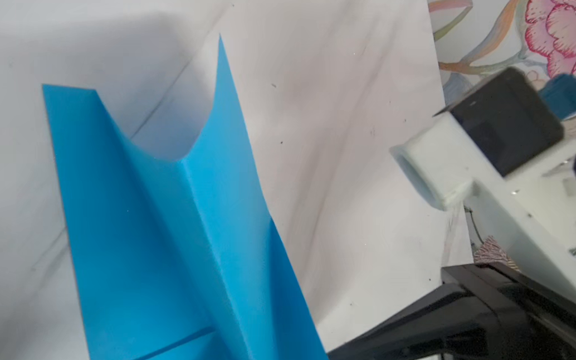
Tell me how far into the scene the point at 512,222 sits, measured from the camera. Answer in mm. Just the number. 159
how much behind the point at 12,218 is the point at 333,77
Answer in mm. Just the number. 200
Distance to the point at 405,81 exceeds distance to the point at 345,153 by how much? Answer in mm. Just the number. 139
depth of the point at 439,47 relative to the point at 79,164, how much more
Answer in mm. Just the number. 500
how far away is the point at 439,47 from the point at 12,218
Answer in mm. Just the number. 624
